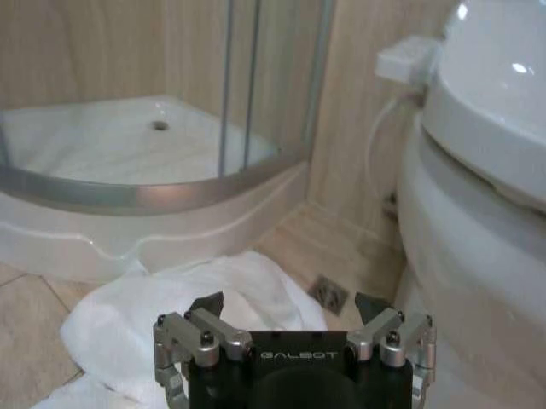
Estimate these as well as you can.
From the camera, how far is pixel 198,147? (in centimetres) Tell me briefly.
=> Maybe 117.8 cm.
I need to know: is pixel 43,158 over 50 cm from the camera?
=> yes
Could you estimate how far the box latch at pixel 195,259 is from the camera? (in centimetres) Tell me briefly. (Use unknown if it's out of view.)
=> unknown
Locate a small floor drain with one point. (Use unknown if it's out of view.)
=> 328,294
